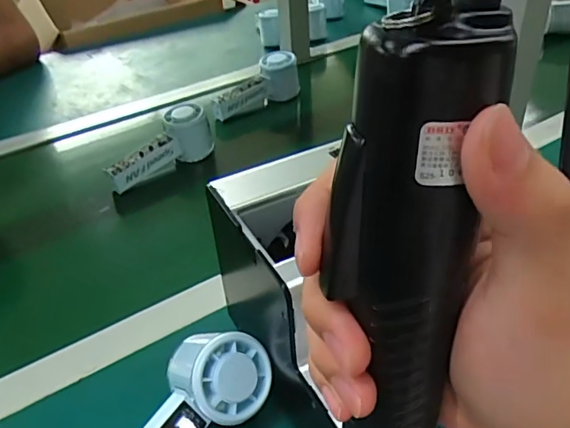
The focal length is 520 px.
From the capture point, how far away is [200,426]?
1.130 feet

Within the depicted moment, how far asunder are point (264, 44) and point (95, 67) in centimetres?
31.9

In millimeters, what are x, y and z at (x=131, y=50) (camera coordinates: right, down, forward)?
(-303, -323, 1031)

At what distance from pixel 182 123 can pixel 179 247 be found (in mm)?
163

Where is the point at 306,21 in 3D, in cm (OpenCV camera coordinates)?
(3.8, -34.4, 93.6)

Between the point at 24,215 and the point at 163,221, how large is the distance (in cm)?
67.1

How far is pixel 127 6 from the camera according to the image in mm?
1554

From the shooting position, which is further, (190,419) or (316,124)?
(316,124)

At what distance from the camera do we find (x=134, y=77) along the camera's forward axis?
928 mm

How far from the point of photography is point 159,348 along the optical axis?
438 millimetres

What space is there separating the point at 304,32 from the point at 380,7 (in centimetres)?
30.2

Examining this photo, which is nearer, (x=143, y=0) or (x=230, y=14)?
(x=230, y=14)

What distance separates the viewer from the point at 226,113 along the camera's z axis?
0.772m

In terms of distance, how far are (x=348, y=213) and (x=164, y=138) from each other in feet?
1.796

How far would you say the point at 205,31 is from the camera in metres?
1.103

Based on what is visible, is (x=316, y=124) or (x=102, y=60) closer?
(x=316, y=124)

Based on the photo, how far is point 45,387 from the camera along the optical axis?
41.9 cm

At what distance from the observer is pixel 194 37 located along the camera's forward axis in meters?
1.092

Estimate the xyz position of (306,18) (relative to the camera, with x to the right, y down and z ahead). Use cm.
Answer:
(4.0, -35.1, 93.9)

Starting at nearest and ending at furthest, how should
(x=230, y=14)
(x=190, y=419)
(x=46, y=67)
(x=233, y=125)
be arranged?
(x=190, y=419) < (x=233, y=125) < (x=46, y=67) < (x=230, y=14)

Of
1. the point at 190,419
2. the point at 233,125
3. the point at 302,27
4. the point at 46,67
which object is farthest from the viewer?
the point at 46,67

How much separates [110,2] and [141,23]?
1.558 ft

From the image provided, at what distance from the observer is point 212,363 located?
347 millimetres
